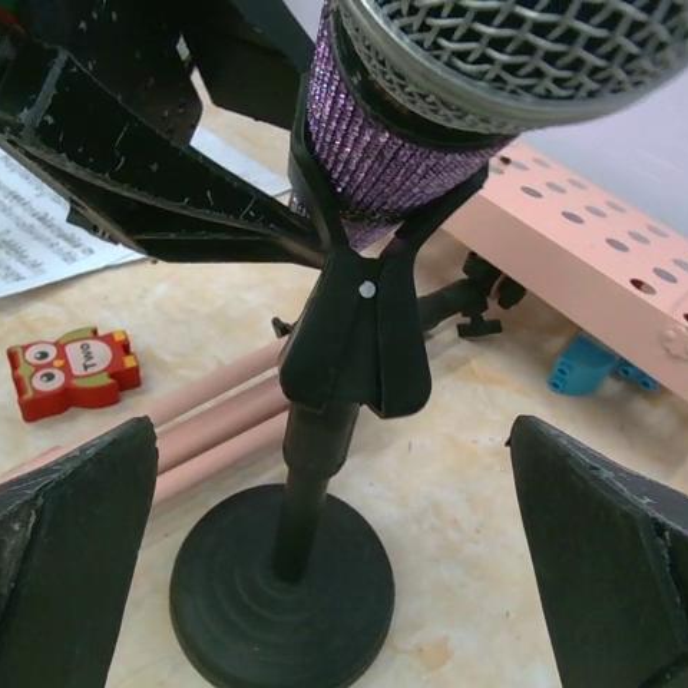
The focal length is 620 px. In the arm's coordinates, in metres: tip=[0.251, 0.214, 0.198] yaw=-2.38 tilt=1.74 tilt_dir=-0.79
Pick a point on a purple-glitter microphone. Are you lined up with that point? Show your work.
Purple-glitter microphone: pixel (399, 132)
Spot straight below the gripper: (335, 433)
Gap right in the picture ≈ -0.002 m
Gap up in the picture ≈ -0.001 m
Picture right, in the arm's axes = (cos(yaw), sin(yaw)) = (cos(-2.38), sin(-2.38)) = (-0.724, -0.690)
Picture up, in the arm's axes = (-sin(yaw), cos(yaw)) = (0.690, -0.724)
Move = gap right × picture right + gap up × picture up = -0.002 × (-0.724, -0.690) + (-0.001) × (0.690, -0.724) = (0.001, 0.002) m
Target = tip + move = (0.251, 0.214) + (0.001, 0.002) = (0.252, 0.216) m
Distance to move = √(0.001² + 0.002²) = 0.002 m
Lined up (within 0.02 m)? 0.002 < 0.02, so yes
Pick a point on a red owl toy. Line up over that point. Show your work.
Red owl toy: pixel (75, 371)
Spot straight below the gripper: (335, 433)
Gap right in the picture ≈ -0.134 m
Gap up in the picture ≈ 0.173 m
Picture right, in the arm's axes = (cos(yaw), sin(yaw)) = (cos(-2.38), sin(-2.38)) = (-0.724, -0.690)
Picture up, in the arm's axes = (-sin(yaw), cos(yaw)) = (0.690, -0.724)
Move = gap right × picture right + gap up × picture up = -0.134 × (-0.724, -0.690) + 0.173 × (0.690, -0.724) = (0.216, -0.033) m
Target = tip + move = (0.251, 0.214) + (0.216, -0.033) = (0.467, 0.181) m
Distance to move = √(0.216² + (-0.033)²) = 0.219 m
Lined up already (within 0.02 m)? 0.219 ≥ 0.02, so no
